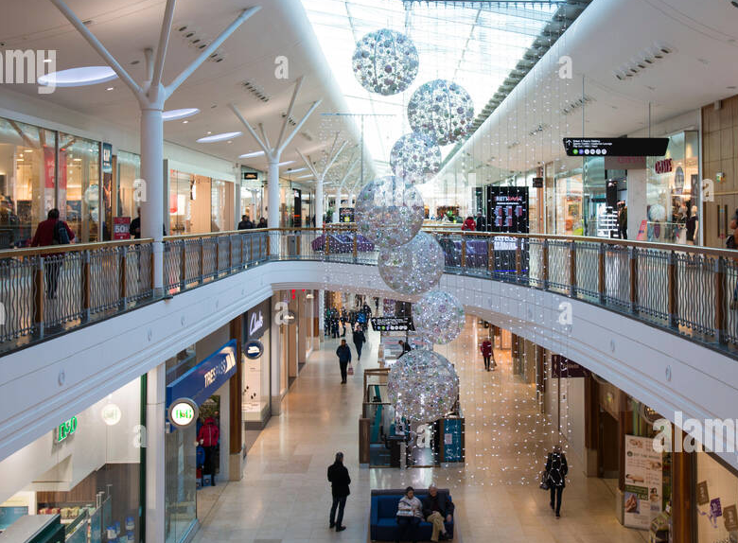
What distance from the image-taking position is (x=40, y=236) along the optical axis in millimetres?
10847

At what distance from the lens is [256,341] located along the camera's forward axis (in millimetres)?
20278

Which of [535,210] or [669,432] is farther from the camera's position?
[535,210]

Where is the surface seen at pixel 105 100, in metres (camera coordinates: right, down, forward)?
(-6.12, -4.01, 17.03)

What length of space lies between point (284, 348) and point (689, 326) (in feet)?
67.5

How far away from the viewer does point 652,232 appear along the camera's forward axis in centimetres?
2096

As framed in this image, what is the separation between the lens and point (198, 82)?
56.9 ft

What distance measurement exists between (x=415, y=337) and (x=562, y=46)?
8.52 meters

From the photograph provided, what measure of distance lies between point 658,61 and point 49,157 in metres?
13.1

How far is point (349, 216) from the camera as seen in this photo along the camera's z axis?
132 ft

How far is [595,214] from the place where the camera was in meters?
27.0

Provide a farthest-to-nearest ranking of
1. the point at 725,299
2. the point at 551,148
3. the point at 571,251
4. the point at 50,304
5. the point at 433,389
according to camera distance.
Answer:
the point at 551,148, the point at 571,251, the point at 433,389, the point at 50,304, the point at 725,299

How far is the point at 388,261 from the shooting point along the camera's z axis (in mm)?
9389

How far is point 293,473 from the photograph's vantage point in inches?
683

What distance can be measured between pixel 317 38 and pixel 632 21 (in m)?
10.1

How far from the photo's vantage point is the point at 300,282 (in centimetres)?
2100

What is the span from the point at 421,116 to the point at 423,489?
9.57 meters

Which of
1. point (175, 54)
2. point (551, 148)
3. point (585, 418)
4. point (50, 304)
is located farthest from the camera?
point (551, 148)

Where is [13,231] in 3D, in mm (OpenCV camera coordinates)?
(-7074, -830, 14875)

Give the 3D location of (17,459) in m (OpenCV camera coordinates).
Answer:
(-4.04, 2.16, 8.74)

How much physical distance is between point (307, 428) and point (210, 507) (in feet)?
19.5

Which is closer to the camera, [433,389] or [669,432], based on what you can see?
[433,389]

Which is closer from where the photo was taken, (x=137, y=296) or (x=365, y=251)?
(x=137, y=296)
